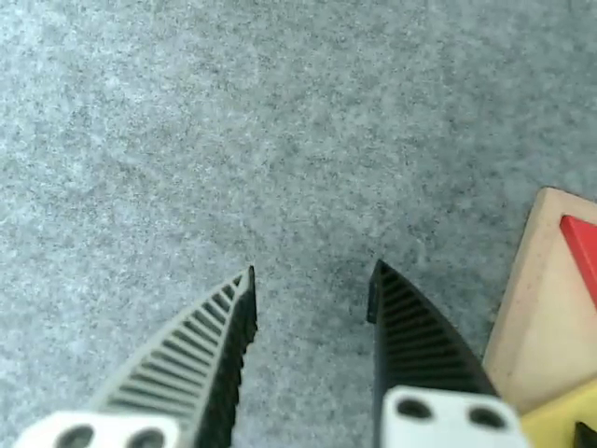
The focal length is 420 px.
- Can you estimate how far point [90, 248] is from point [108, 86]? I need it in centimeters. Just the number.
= 7.9
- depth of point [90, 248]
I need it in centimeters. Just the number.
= 19.4
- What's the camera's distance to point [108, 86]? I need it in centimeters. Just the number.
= 20.5
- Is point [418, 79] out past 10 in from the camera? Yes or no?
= No
